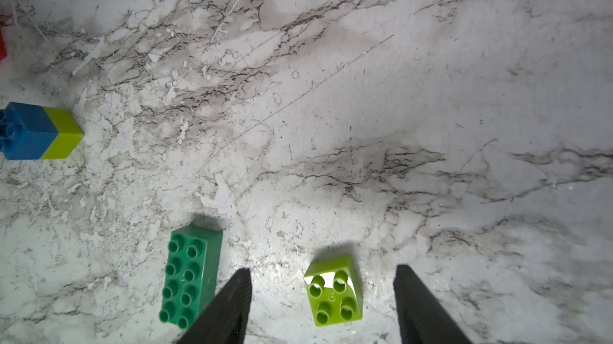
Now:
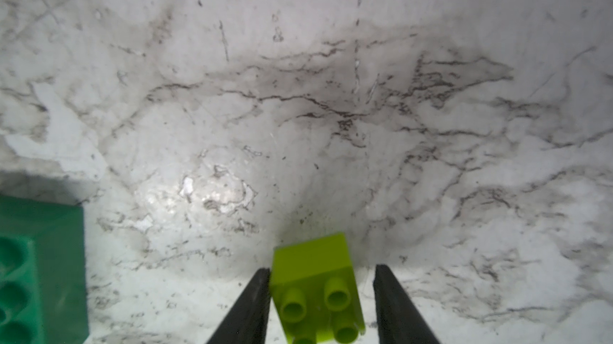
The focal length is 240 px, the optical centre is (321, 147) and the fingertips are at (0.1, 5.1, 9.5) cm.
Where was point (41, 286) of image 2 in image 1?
[205, 268]
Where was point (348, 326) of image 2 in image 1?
[347, 308]
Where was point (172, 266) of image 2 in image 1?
[258, 271]
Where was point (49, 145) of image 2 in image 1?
[215, 200]
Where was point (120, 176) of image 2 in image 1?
[241, 216]
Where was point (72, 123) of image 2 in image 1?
[225, 190]
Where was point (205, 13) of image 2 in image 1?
[283, 140]
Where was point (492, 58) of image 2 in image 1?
[429, 149]
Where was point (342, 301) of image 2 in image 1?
[342, 288]
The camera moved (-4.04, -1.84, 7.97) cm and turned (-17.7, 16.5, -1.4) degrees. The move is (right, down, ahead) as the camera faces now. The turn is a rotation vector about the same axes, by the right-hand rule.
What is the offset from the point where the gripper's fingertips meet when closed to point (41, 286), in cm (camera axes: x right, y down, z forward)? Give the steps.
Same point in image 1: (205, 268)
Lens distortion: small, but non-square pixels can throw off triangulation
Estimated depth: about 8.3 cm
Right of the camera: about -9.6 cm
Down from the camera: about 4.5 cm
From the fingertips = (right, down, depth) - fingertips = (-9.6, 4.5, 8.3) - (0.1, 5.1, 9.5) = (-9.7, -0.6, -1.2) cm
Would the fingertips close on that exact spot? no
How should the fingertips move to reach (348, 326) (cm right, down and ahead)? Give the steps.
Same point in image 1: (347, 308)
Lens distortion: small
With the camera's turn undone = (347, 308) rotated by (17.7, -16.5, 1.4) degrees = (275, 217)
Parallax in y = 217 - 326 = -109 px
Pixels from centre = 217 - 147 = 70 px
Depth = (focal length * move down - pixels from centre * move ahead) / parallax = (240 * (-1.84) - 70 * 7.97) / (-109) = (-441.6 - 557.9) / (-109) = -999.5 / (-109) = 9.2 cm
Right of the camera: about 1.1 cm
Down from the camera: about 6.4 cm
From the fingertips = (right, down, depth) - fingertips = (1.1, 6.4, 9.2) - (0.1, 5.1, 9.5) = (1.0, 1.3, -0.3) cm
Would the fingertips close on that exact spot? maybe
